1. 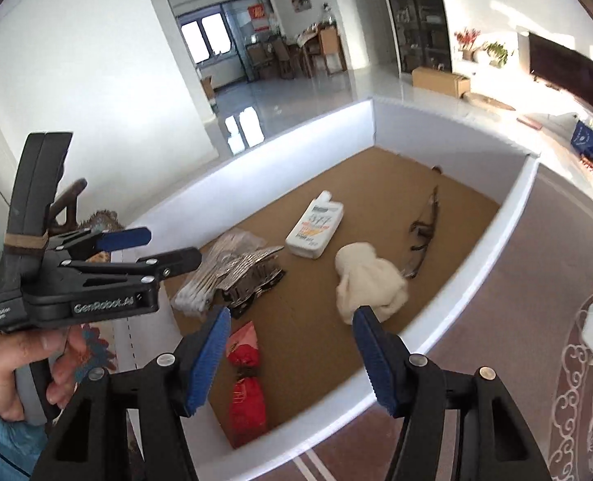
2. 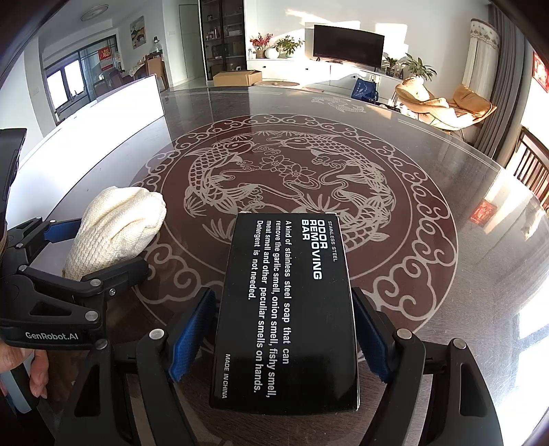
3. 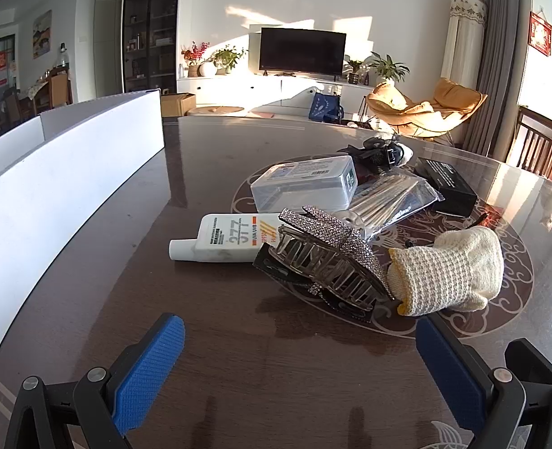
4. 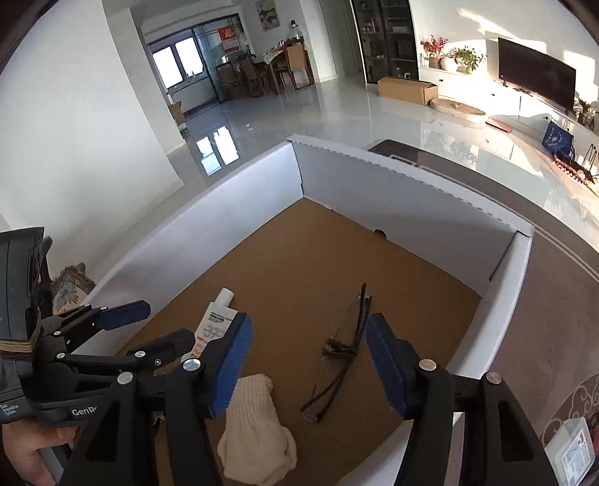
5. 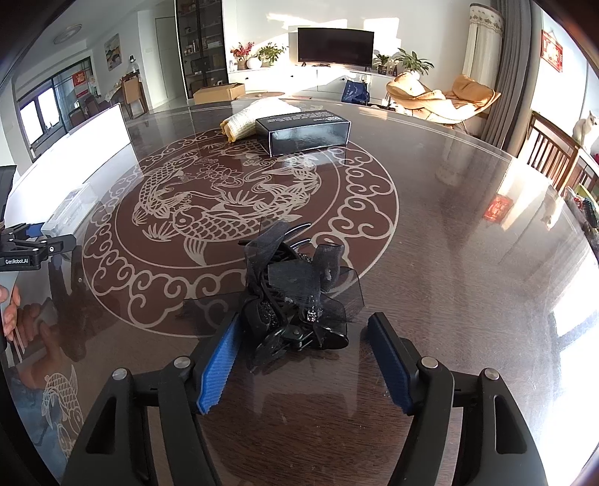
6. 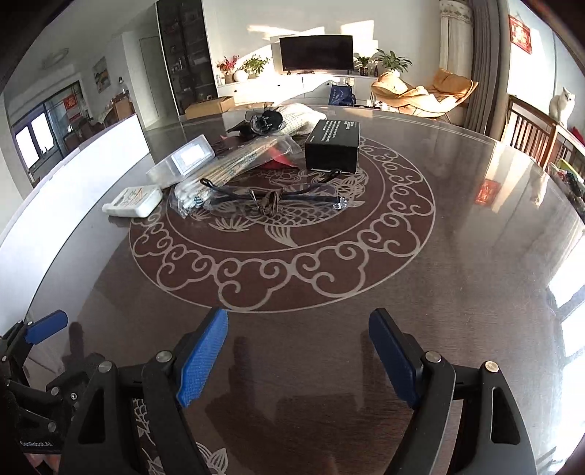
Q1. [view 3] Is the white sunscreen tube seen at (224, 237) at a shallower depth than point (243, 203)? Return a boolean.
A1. True

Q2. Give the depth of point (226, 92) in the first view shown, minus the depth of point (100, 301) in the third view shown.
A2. 3.886 m

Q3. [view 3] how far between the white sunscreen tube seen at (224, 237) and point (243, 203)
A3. 0.090 m

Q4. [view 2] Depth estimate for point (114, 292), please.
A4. 0.095 m

